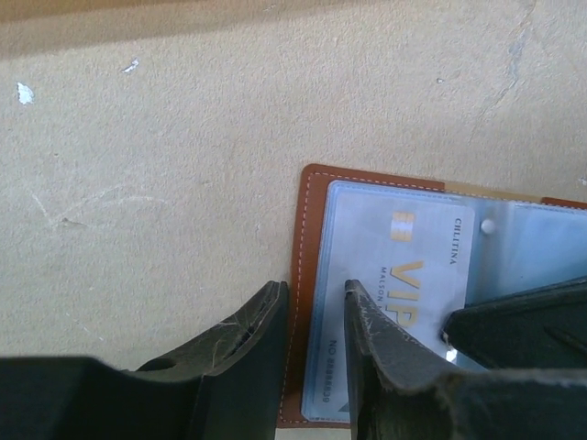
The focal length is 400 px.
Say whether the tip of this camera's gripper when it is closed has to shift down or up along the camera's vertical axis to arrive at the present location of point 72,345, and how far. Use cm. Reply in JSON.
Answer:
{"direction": "down", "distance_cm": 2.0}

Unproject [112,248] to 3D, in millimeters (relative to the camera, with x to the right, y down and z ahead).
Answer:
(-66, 11, 153)

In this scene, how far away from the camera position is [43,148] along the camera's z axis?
5.86 inches

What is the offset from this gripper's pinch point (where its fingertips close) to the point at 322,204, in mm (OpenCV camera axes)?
(3, -32, 6)

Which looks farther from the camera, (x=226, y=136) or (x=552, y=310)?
(x=226, y=136)

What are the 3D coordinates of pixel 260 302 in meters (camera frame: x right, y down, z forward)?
(-0.009, 0.024, 0.117)

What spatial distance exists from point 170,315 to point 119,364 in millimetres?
26

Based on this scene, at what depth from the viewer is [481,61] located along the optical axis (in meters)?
0.155

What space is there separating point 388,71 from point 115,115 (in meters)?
0.104

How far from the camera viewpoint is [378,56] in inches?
6.01

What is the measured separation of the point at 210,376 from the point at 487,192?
141 mm

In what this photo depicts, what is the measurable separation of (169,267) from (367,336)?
92mm

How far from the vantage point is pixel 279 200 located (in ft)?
0.508

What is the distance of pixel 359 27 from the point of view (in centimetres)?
15.1

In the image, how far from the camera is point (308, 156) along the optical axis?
0.506 feet

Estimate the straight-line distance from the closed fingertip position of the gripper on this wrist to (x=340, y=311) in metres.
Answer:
0.015

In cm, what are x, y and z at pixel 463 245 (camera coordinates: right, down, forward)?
(6.8, 1.0, 15.1)

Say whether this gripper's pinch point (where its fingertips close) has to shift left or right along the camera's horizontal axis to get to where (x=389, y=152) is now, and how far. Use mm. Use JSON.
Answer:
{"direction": "right", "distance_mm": 31}

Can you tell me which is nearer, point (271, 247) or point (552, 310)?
point (552, 310)

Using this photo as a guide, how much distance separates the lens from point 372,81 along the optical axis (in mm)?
153

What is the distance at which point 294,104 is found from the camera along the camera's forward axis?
5.99 inches

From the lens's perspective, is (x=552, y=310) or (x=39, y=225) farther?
(x=39, y=225)

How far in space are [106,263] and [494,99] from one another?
167mm

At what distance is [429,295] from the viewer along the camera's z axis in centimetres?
15.1

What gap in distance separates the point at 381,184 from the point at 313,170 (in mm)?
28
